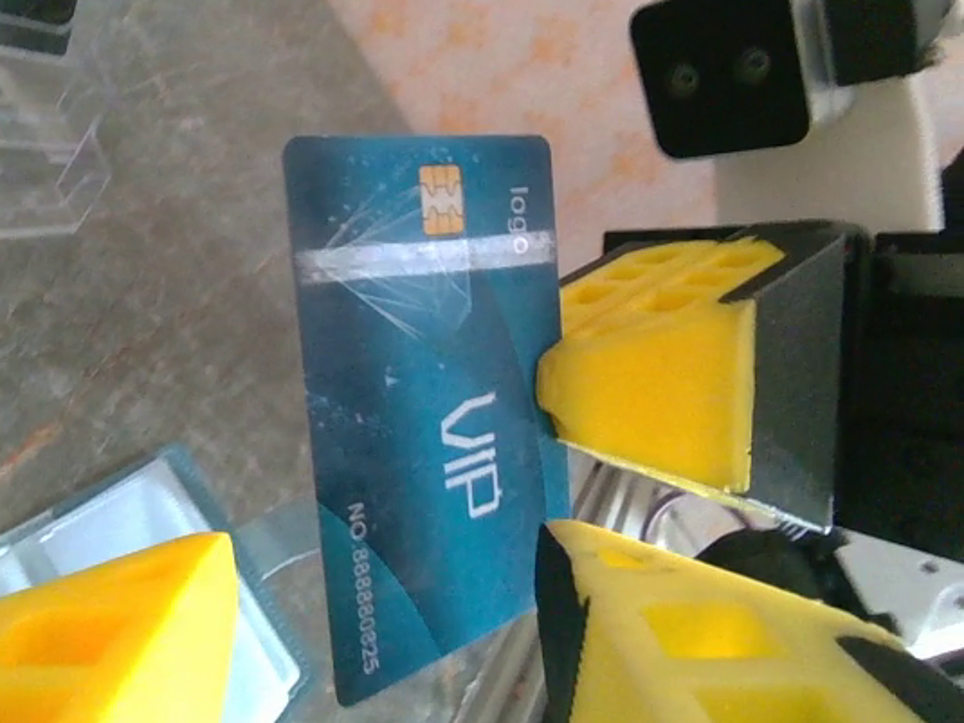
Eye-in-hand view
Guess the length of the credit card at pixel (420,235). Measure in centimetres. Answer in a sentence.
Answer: In the real world, the longest dimension of the credit card at pixel (420,235) is about 8 cm.
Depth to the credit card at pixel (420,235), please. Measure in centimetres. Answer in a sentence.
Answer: The credit card at pixel (420,235) appears at a camera distance of 11 cm.
